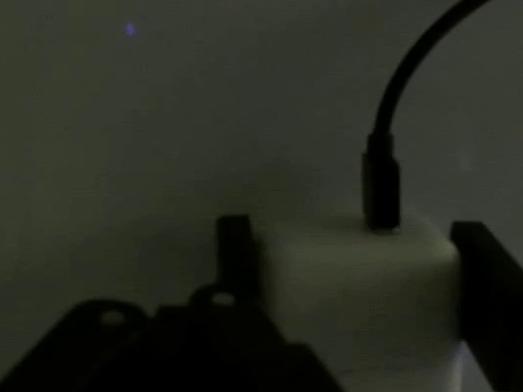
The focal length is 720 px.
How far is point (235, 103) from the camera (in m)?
0.178
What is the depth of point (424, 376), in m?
0.160
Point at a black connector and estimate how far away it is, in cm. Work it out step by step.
Location: (381, 171)
Edges: (379, 135), (382, 230)
Size in the image = sqrt((382 - 379)**2 + (230 - 135)**2) = 95 px
Physical size ~ 2.2 cm
Depth = focal length * physical size / size in the image = 720 * 2.2 / 95 = 16.7 cm
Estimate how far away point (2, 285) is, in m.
0.186
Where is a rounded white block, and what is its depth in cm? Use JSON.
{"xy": [359, 287], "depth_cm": 15.5}
